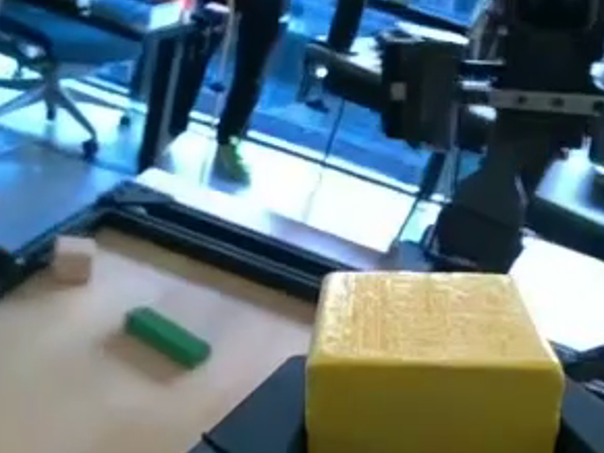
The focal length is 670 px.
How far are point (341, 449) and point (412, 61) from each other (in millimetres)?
356

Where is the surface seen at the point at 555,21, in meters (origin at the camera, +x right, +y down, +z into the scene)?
(0.146, -0.117, 0.382)

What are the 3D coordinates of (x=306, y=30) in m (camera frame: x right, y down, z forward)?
(0.029, -0.963, 3.391)

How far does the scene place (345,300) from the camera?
0.090 m

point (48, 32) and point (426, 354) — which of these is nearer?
point (426, 354)

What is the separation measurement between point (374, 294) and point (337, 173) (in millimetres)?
3237

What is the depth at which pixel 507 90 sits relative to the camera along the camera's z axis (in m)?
0.400

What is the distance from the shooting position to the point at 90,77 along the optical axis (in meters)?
3.532

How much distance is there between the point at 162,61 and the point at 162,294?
1830mm

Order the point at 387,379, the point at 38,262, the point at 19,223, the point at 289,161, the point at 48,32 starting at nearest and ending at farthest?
the point at 387,379 → the point at 38,262 → the point at 19,223 → the point at 48,32 → the point at 289,161

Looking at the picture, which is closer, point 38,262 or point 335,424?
point 335,424

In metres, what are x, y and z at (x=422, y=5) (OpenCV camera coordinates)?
(0.574, -1.039, 3.197)

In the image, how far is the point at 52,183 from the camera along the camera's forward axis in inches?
109.15

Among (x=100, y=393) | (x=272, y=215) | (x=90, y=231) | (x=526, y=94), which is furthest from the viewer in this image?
(x=272, y=215)

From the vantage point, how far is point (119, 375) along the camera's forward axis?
53.7cm

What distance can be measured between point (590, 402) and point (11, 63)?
3961 millimetres

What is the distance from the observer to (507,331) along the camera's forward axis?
8.2 cm

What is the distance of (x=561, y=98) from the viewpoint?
0.390 metres

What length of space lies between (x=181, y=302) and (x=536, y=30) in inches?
16.06

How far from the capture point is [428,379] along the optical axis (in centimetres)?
7.5

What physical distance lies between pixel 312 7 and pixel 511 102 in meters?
3.105

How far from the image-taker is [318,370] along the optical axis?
0.076m
